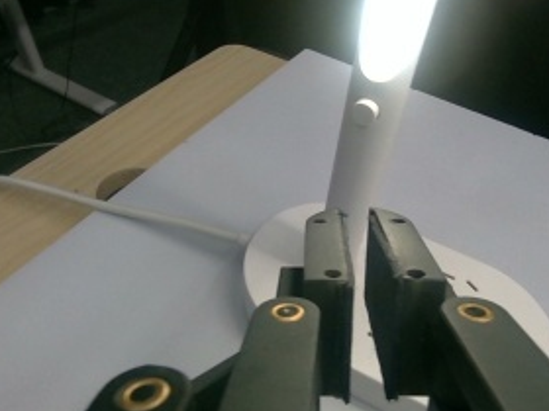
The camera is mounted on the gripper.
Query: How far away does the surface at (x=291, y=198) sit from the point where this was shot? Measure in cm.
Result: roughly 32 cm
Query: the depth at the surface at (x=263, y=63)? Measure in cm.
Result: roughly 48 cm
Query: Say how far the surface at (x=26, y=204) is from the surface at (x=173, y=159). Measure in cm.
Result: roughly 11 cm
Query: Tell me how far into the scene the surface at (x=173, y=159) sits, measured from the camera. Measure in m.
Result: roughly 0.34 m
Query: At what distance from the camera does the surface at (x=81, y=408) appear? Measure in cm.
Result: roughly 21 cm
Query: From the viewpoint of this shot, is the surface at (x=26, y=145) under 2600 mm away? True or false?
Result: true
